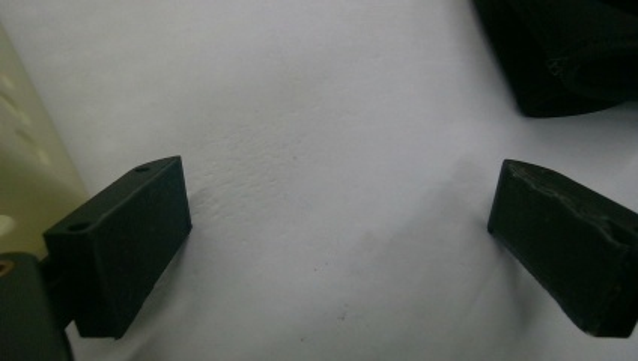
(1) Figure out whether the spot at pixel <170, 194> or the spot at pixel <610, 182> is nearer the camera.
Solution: The spot at pixel <170, 194>
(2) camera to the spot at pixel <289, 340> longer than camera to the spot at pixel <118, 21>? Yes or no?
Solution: No
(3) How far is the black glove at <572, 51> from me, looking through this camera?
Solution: 9.8 centimeters
